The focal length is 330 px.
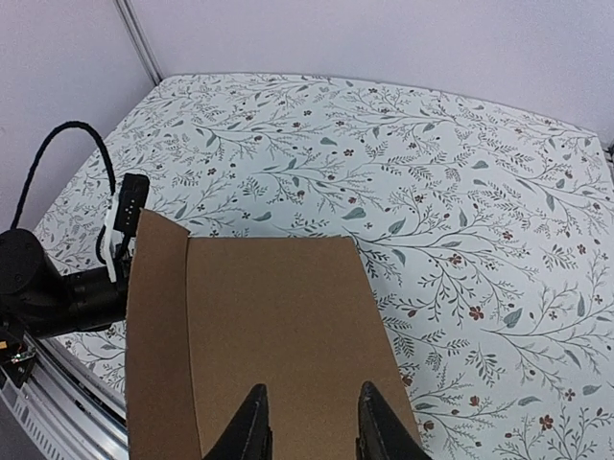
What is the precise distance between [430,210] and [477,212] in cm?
7.0

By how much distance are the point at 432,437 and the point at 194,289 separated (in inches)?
11.10

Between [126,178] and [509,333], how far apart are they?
43.3 centimetres

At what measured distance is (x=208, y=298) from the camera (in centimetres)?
26.9

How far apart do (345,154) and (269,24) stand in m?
0.364

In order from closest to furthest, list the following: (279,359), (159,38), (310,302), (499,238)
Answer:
1. (279,359)
2. (310,302)
3. (499,238)
4. (159,38)

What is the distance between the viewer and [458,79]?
55.6cm

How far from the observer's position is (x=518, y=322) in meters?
0.327

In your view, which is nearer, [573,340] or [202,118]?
[573,340]

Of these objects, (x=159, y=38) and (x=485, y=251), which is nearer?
(x=485, y=251)

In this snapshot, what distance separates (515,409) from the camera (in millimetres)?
272

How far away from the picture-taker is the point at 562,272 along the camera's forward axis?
347mm

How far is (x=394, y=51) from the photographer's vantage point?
1.857 feet

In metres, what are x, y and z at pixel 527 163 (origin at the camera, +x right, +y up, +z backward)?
(0.367, 0.109, -0.458)

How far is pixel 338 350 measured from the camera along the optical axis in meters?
0.271

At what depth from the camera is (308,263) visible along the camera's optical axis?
12.74 inches

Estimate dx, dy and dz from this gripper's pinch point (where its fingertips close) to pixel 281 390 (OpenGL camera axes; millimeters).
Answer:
(-22, -76, -143)

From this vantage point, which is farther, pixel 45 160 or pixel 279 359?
pixel 45 160

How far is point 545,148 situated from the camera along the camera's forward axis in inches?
18.61

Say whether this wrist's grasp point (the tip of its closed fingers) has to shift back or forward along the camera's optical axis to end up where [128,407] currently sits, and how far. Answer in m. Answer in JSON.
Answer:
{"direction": "forward", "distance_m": 0.070}

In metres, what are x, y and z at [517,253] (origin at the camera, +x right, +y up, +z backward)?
(0.280, -0.034, -0.376)

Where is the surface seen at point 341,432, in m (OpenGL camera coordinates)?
(0.026, -0.162, -0.224)

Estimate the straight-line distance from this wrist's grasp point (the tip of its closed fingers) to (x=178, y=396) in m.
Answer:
0.162

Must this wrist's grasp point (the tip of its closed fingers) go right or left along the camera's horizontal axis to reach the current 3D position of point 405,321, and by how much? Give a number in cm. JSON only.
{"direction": "right", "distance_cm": 11.0}

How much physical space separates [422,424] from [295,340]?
17.2 cm

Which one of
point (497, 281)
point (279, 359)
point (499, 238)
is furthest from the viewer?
point (499, 238)

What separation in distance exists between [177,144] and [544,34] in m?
0.732
